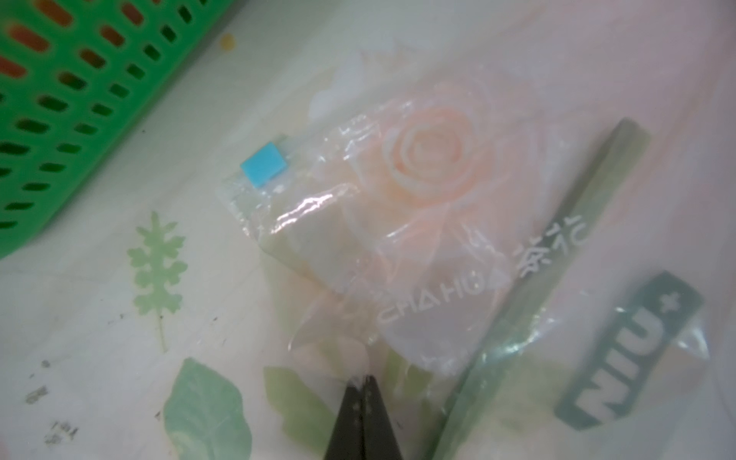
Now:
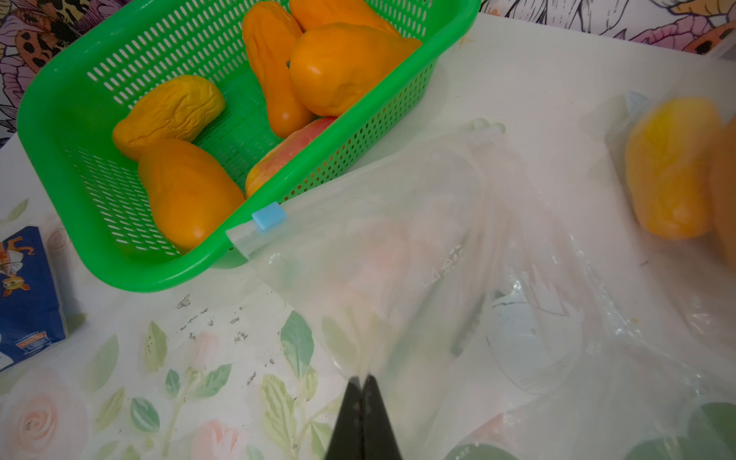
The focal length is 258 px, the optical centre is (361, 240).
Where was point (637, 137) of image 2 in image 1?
out of view
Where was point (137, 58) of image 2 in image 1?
out of view
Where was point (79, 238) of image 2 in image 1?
out of view
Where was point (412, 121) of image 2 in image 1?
out of view
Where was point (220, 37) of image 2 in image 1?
out of view
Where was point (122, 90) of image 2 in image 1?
out of view
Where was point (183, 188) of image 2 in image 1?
out of view
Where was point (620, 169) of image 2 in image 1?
out of view
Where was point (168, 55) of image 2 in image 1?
out of view
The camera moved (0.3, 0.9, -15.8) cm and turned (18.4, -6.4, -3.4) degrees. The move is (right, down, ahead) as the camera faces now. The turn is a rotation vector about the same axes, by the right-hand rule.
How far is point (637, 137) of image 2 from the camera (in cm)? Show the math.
In image 1: out of view, so can't triangulate
Depth ≈ 23.0 cm
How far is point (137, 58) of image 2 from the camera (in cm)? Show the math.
In image 1: out of view, so can't triangulate
Depth ≈ 26.2 cm
